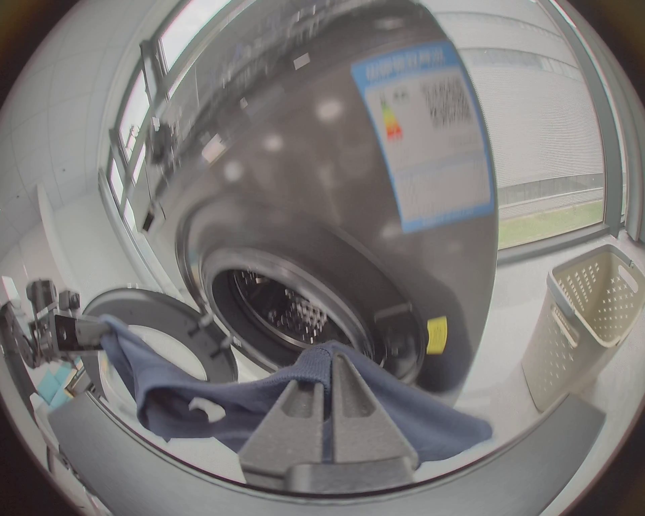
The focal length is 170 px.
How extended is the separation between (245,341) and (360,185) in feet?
1.330

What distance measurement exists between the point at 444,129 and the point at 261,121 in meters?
0.133

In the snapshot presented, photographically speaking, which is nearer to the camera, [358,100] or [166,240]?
[358,100]

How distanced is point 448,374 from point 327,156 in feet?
1.004

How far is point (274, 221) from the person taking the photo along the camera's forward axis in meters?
0.168

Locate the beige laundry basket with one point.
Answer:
(592, 316)

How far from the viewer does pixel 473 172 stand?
86mm

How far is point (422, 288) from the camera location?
0.468 ft

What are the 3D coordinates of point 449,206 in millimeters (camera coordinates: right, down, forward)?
(90, -36, 103)

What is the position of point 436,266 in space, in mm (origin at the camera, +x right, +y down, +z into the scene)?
(94, 8, 128)

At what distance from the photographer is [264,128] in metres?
0.117

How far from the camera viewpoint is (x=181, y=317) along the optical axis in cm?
30.4

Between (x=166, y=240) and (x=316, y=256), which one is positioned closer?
(x=316, y=256)

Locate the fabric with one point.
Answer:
(268,402)

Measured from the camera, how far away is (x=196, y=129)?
13.0 cm

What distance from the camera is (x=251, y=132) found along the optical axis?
12.1 centimetres

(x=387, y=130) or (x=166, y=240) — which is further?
(x=166, y=240)

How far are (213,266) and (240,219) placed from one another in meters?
0.120

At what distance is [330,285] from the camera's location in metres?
0.186
